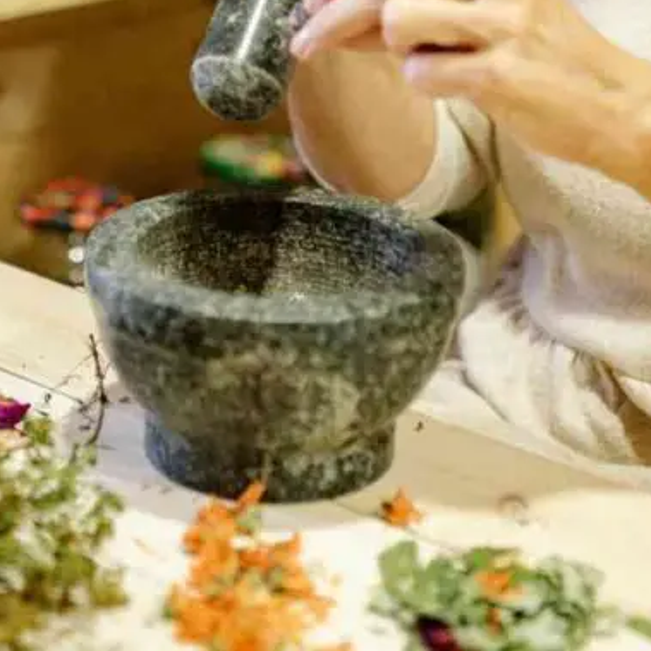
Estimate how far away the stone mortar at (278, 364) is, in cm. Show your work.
Opposite edges: (84, 283), (471, 283)
Real span: about 20.3 cm
Span in pixels = 471 - 84 = 387 px
Focal length: about 1830 px
Distance = focal length * real span / span in pixels = 1830 * 20.3 / 387 = 96.0 cm
